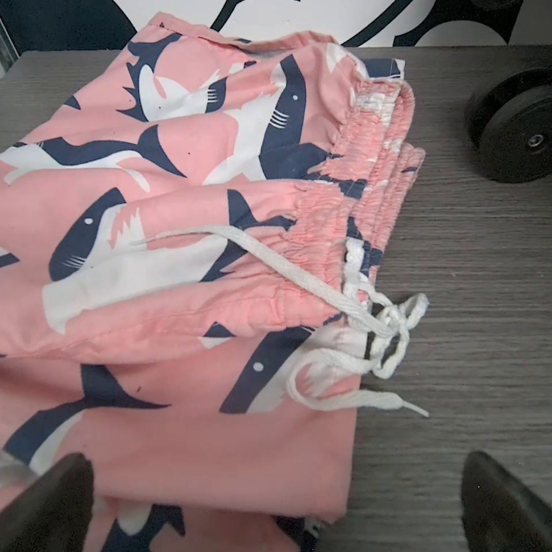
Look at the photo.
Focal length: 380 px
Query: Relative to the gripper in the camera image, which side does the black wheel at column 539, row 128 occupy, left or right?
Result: right
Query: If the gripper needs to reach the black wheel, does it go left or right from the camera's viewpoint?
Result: right
